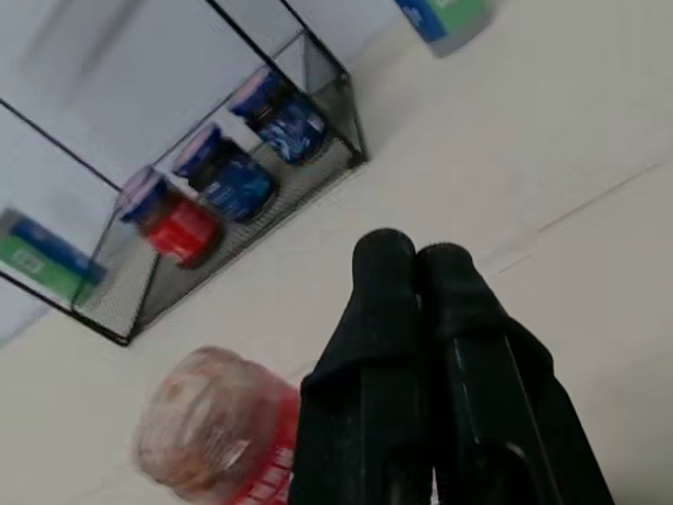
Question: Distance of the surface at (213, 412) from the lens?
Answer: About 206 mm

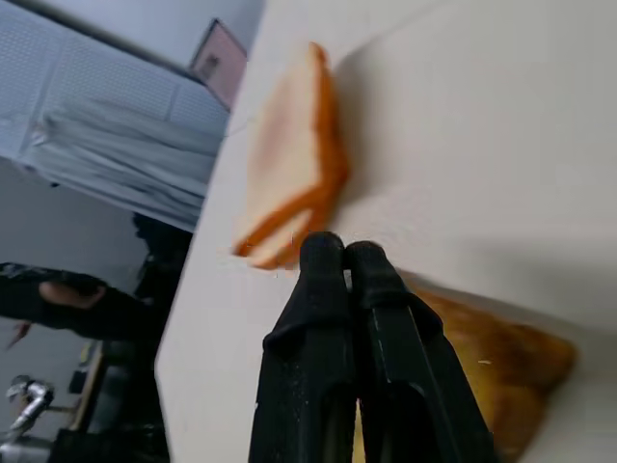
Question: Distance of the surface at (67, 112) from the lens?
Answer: About 1145 mm

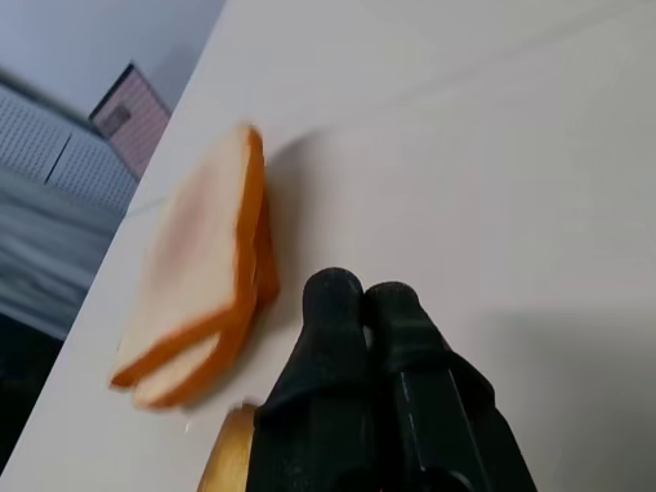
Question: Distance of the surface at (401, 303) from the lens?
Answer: About 85 mm

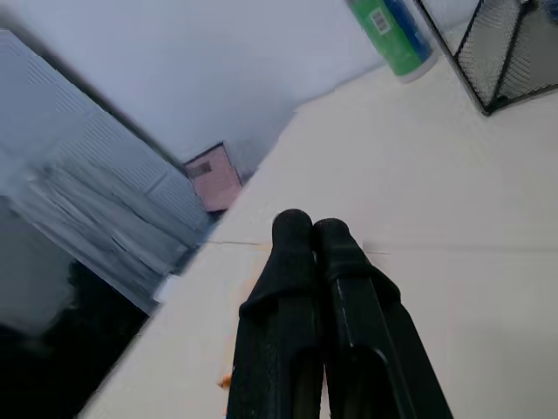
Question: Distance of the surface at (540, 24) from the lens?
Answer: About 327 mm

